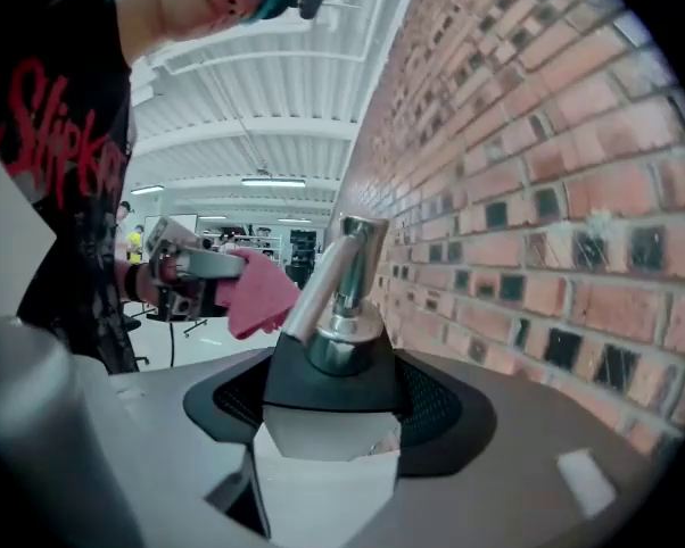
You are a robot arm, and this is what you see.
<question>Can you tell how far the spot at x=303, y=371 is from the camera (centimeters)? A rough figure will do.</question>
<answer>9 cm</answer>
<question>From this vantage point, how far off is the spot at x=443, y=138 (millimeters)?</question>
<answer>334 mm</answer>
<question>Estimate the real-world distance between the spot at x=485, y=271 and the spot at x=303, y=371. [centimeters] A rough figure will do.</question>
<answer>33 cm</answer>
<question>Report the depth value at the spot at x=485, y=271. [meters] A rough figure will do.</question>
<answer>0.26 m</answer>
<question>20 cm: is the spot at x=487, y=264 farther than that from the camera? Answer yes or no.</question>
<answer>Yes</answer>
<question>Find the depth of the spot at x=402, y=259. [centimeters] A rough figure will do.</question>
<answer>59 cm</answer>
